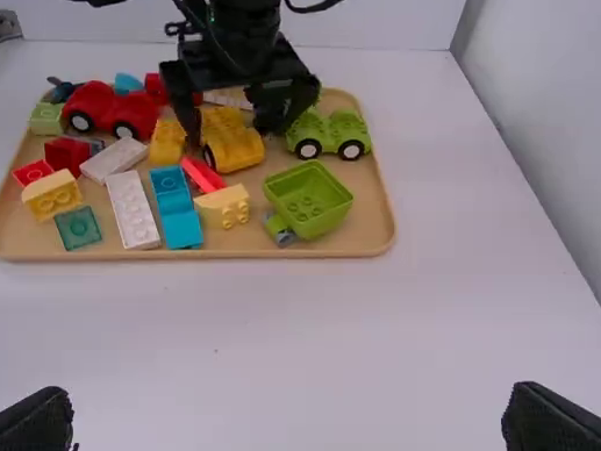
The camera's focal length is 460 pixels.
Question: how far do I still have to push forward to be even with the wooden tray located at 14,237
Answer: approx. 30.0 centimeters

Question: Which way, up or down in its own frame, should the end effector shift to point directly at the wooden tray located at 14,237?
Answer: down

